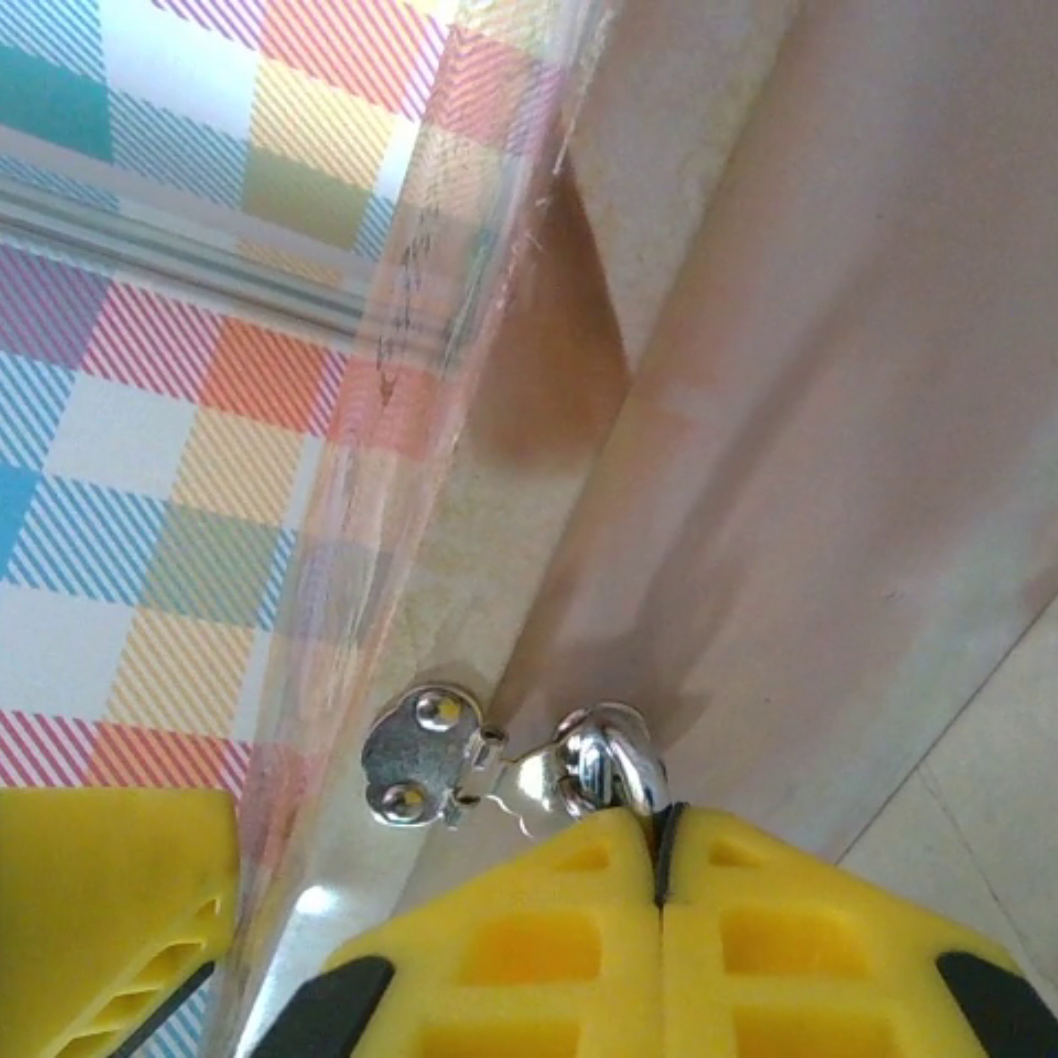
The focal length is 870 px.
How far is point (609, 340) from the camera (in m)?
0.080
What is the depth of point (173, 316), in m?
0.732
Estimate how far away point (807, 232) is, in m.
0.079
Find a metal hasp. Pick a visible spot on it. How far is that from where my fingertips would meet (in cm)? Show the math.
Where the fingertips would meet: at (660, 858), depth ≈ 9.3 cm
Metal hasp: at (433, 761), depth ≈ 10.2 cm
Ahead = object depth − fingertip depth = 10.2 − 9.3 = 0.9 cm
Right of the fingertips ≈ -2.7 cm
Down from the fingertips ≈ -0.8 cm
Total distance = √(ahead² + right² + down²) = √(0.9² + (-2.7)² + (-0.8)²) = 3.0 cm
